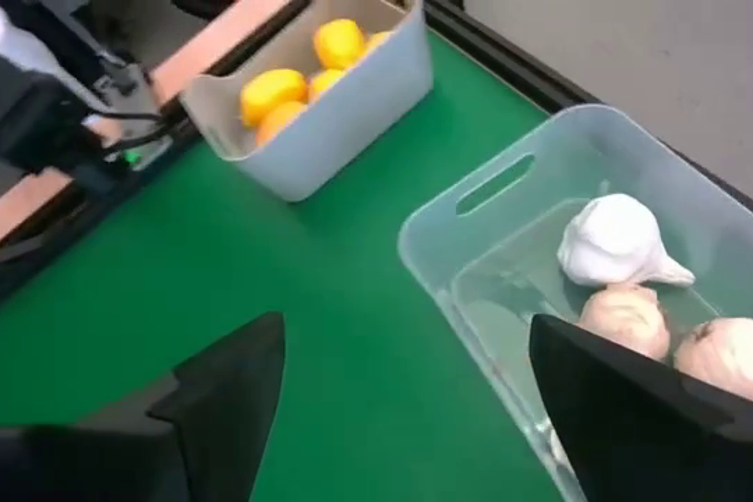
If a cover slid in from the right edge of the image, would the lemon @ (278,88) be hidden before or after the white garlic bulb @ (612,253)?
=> after
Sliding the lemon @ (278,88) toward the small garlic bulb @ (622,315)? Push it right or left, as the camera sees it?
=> right
